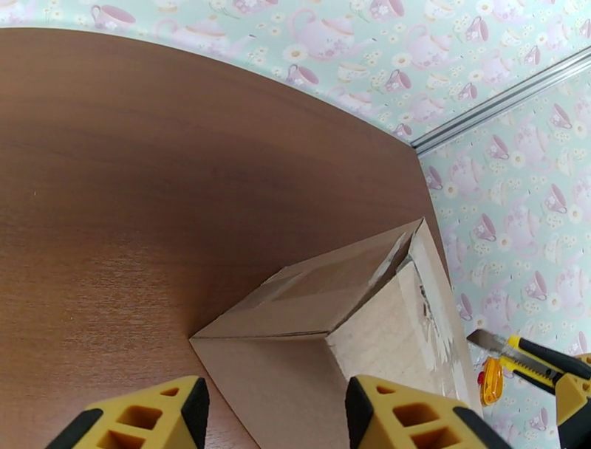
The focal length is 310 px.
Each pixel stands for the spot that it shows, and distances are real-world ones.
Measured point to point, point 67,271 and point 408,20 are 530 mm apart.
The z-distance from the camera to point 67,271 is 197 mm.
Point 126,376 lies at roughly 200 mm from the camera.
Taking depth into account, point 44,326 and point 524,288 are 783 mm apart.
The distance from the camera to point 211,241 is 285 mm.
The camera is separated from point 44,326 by 172 mm.
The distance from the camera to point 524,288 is 500 mm.
